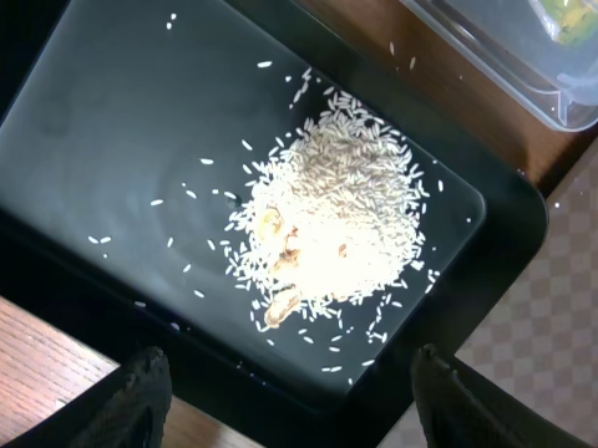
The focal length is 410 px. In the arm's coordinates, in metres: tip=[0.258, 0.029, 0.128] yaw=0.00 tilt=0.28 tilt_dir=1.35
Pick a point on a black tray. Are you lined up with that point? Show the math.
Black tray: at (4, 225)
Where the gripper would land: (272, 243)
Error right in the picture ≈ -0.148 m
Error up in the picture ≈ 0.009 m
Picture right, in the arm's axes = (cos(yaw), sin(yaw)) = (cos(0.00), sin(0.00)) = (1.000, 0.000)
Picture up, in the arm's axes = (-sin(yaw), cos(yaw)) = (0.000, 1.000)
Move = error right × picture right + error up × picture up = -0.148 × (1.000, 0.000) + 0.009 × (0.000, 1.000) = (-0.148, 0.009) m
Goal = tip + move = (0.258, 0.029) + (-0.148, 0.009) = (0.110, 0.038) m
Length of the move = √((-0.148)² + 0.009²) = 0.148 m
Lined up (within 0.02 m)? 0.148 ≥ 0.02, so no
